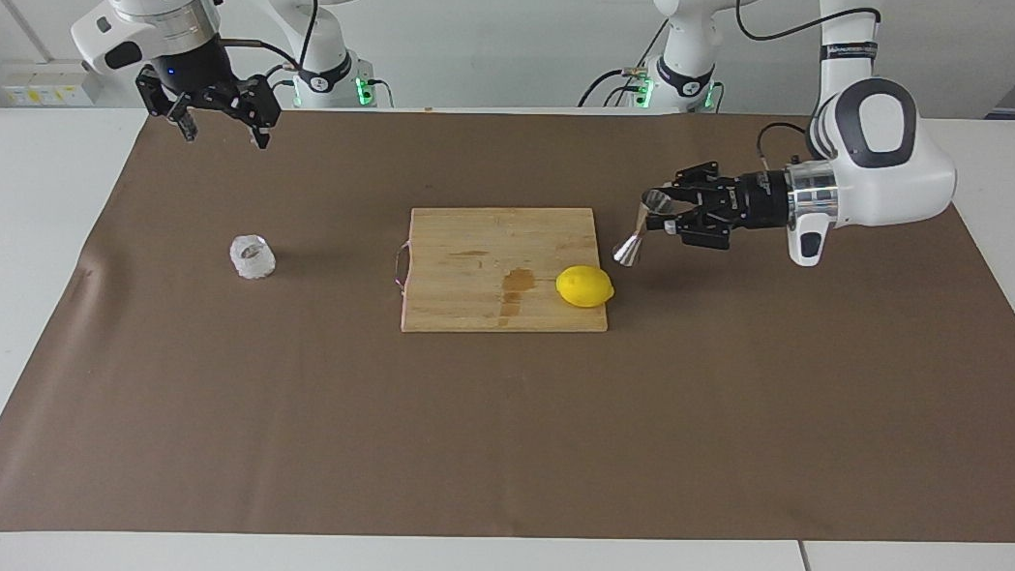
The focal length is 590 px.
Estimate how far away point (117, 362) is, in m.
0.92
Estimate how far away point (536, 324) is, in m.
0.95
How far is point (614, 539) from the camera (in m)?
0.78
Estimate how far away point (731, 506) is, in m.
0.81
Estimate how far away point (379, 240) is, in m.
1.06
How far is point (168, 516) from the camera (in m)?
0.79
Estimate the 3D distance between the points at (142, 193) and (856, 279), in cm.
129.5
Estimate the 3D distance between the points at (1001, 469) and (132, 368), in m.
1.29
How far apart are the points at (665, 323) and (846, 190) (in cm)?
35.8
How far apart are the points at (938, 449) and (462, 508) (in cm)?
69.0
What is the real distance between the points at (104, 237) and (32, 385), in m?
0.27
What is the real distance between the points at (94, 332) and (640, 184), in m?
0.97
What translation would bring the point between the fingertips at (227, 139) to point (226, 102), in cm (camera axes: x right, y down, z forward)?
3.2, -3.2, -7.5
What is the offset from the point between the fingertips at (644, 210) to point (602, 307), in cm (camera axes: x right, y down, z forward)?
-3.2, 15.3, 14.2
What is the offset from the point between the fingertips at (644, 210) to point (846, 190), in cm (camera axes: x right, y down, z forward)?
21.3, -2.2, -10.7
